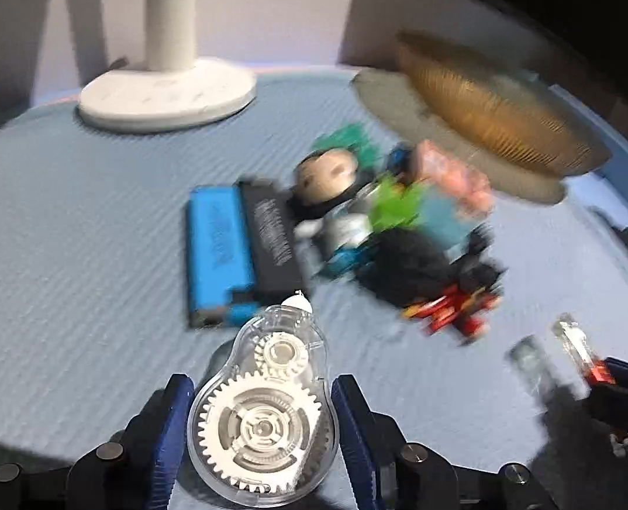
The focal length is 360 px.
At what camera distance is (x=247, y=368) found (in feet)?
0.377

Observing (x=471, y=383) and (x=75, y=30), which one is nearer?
(x=471, y=383)

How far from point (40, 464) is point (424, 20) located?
613 mm

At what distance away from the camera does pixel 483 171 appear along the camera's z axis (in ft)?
0.975

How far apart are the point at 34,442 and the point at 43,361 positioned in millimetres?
35

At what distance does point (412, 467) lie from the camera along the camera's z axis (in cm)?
7.1

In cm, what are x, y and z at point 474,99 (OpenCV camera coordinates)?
(13.3, -12.6, 25.1)

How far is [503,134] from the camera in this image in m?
0.259

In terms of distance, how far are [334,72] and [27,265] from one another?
0.360m

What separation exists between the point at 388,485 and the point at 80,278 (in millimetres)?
153

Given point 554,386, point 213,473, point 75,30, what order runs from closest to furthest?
point 213,473, point 554,386, point 75,30

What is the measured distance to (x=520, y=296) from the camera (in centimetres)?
19.7

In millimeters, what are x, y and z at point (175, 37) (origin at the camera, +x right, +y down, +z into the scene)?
(-115, -200, 264)

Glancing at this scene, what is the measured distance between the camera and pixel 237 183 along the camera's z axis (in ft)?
0.632

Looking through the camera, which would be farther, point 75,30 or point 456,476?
point 75,30

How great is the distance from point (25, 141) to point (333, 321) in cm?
26.8

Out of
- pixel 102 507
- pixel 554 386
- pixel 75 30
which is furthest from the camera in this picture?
pixel 75 30

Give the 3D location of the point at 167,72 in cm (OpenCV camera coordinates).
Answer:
(-12.8, -17.4, 28.5)

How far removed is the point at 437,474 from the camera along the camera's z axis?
68mm

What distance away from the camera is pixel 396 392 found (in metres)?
0.139

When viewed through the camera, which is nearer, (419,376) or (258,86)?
(419,376)

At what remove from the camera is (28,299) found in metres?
0.127

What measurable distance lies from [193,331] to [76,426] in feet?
0.203
